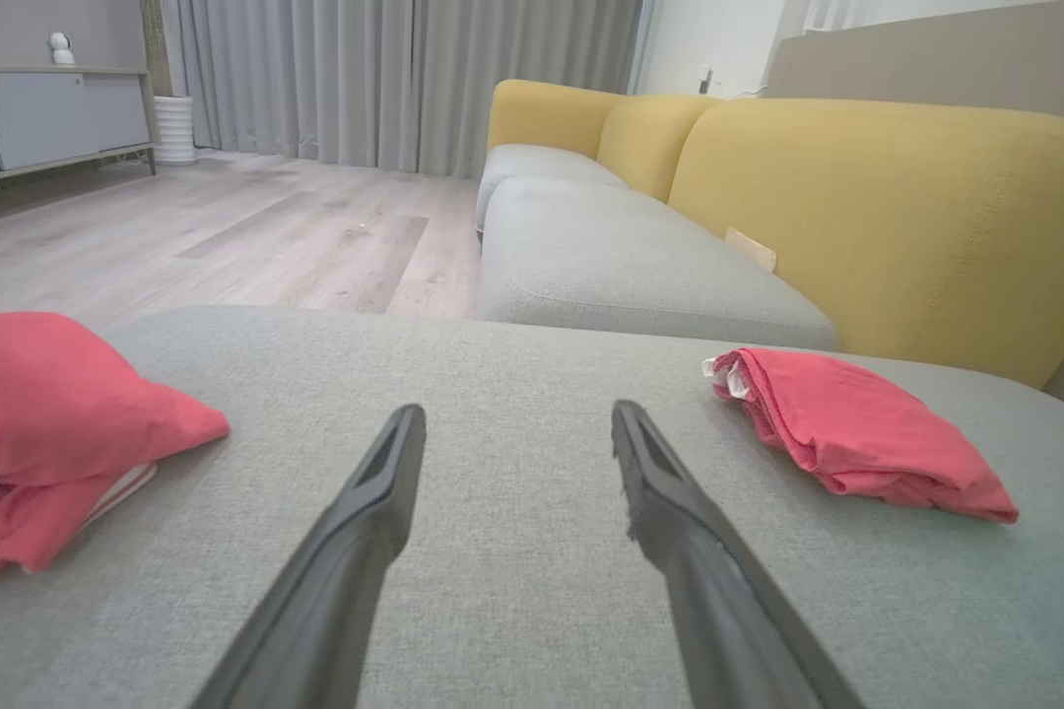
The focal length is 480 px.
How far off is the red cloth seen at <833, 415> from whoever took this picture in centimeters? 30.0 cm
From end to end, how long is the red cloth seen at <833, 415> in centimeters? 19.6 cm
